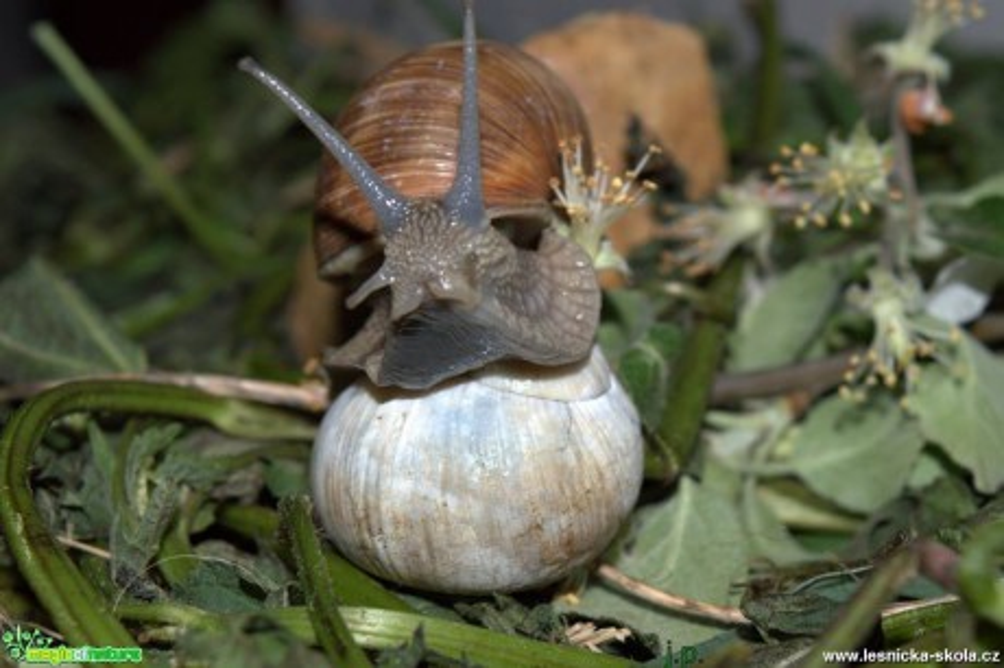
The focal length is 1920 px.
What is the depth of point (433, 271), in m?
0.221
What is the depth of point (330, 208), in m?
0.238
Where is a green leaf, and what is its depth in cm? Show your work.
Location: (677, 564)
Edges: (625, 623), (730, 503)
Size in the image = sqrt((730 - 625)^2 + (623 - 503)^2) = 159 px
Real size: about 2.1 cm
Distance = focal length * real size / size in the image = 1920 * 2.1 / 159 = 25.4 cm
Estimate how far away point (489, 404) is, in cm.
22.4
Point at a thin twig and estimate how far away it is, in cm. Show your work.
Location: (673, 599)
Edges: (596, 573), (749, 625)
Size in the image = sqrt((749 - 596)^2 + (625 - 573)^2) = 162 px
Real size: about 2.0 cm
Distance = focal length * real size / size in the image = 1920 * 2.0 / 162 = 23.7 cm
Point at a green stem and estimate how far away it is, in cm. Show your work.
Location: (145, 156)
Edges: (33, 27), (241, 269)
Size in the image = sqrt((241 - 33)^2 + (269 - 27)^2) = 319 px
Real size: about 5.6 cm
Distance = focal length * real size / size in the image = 1920 * 5.6 / 319 = 33.7 cm
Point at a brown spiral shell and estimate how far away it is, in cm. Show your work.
Location: (431, 136)
Edges: (317, 188), (568, 90)
Size in the image = sqrt((568 - 317)^2 + (188 - 90)^2) = 269 px
Real size: about 3.3 cm
Distance = focal length * real size / size in the image = 1920 * 3.3 / 269 = 23.6 cm
